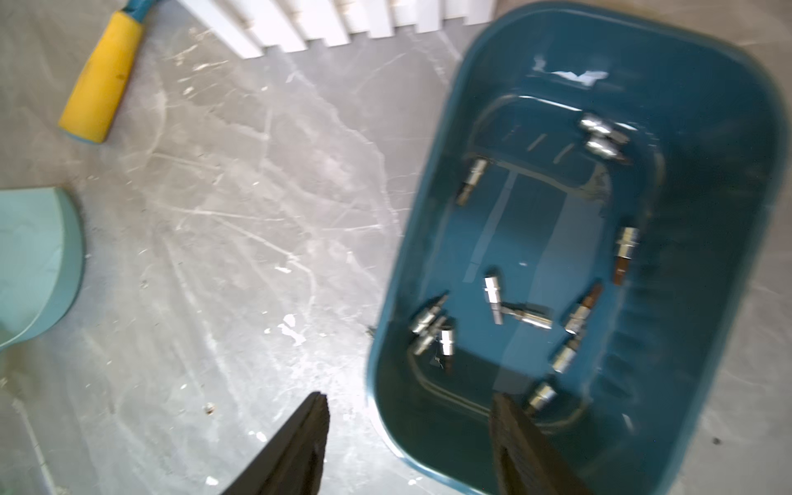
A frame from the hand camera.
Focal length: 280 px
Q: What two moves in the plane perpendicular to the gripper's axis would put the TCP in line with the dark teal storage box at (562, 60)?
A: 9.3 cm to the right; 10.7 cm up
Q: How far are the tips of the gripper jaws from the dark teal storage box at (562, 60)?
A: approx 19.5 cm
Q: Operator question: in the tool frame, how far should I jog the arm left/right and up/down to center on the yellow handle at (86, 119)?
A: 25.8 cm to the left; 7.4 cm up
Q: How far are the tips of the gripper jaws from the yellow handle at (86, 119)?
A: approx 32.2 cm
